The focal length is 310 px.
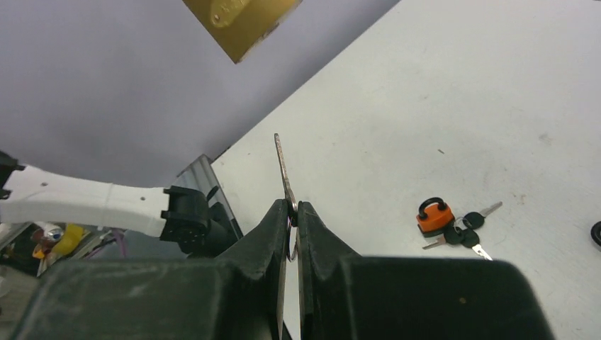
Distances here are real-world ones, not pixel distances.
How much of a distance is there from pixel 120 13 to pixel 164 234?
0.41m

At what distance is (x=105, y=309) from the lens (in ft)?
0.10

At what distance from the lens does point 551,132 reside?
0.41 m

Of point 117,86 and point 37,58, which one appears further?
point 117,86

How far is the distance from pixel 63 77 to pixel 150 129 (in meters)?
0.18

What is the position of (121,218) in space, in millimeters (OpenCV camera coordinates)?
(-255, 71, 441)

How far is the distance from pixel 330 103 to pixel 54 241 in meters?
0.81

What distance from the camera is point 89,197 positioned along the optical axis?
421 millimetres

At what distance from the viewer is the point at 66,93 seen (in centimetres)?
58.4

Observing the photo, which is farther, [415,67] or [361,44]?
[361,44]

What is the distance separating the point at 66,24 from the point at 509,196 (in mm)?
747

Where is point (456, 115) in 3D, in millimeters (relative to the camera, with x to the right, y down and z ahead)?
(256, -87, 497)

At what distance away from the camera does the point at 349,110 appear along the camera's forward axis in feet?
2.06

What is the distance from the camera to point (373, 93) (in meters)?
0.62

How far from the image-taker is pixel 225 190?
0.68 meters

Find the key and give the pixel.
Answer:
[283, 166]

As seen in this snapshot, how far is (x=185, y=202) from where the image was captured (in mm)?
492

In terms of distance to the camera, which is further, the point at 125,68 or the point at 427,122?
the point at 125,68
